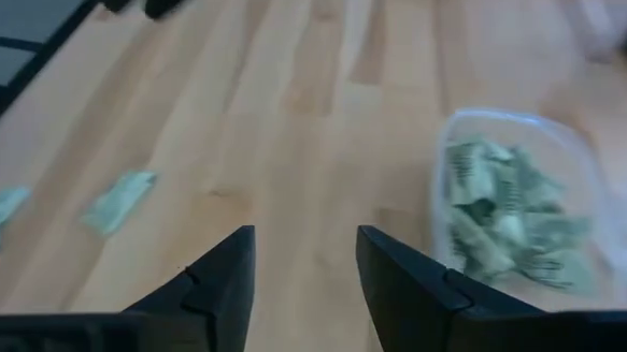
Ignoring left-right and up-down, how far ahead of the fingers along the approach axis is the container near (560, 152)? approximately 16.6 cm
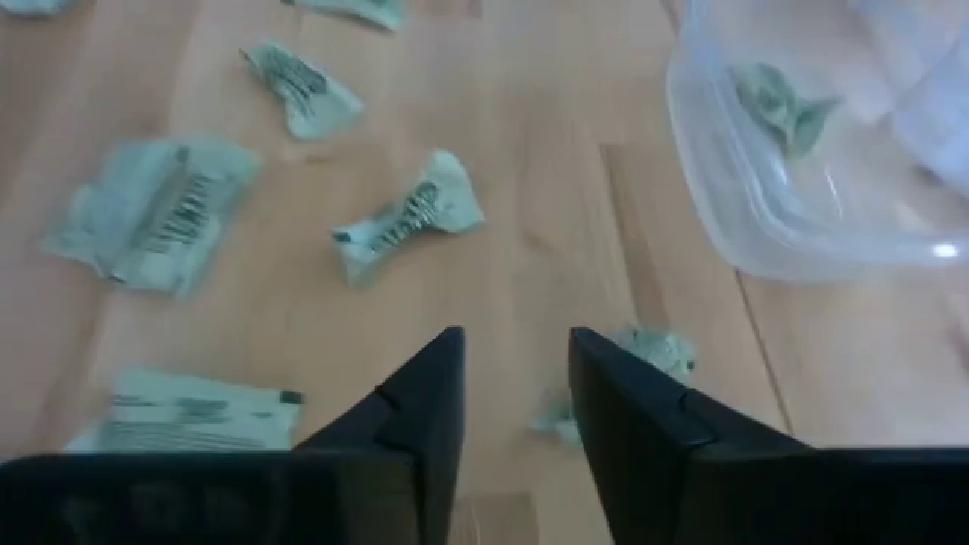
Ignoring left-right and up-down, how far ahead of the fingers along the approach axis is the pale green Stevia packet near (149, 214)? approximately 7.0 cm
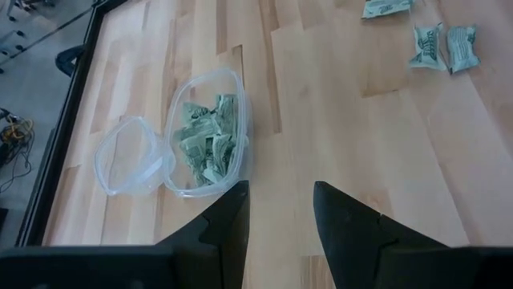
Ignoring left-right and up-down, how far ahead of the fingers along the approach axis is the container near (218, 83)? approximately 27.1 cm
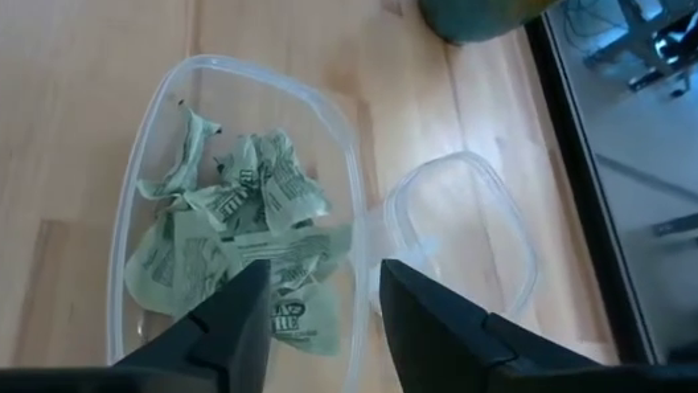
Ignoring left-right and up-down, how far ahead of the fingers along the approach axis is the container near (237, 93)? approximately 14.9 cm
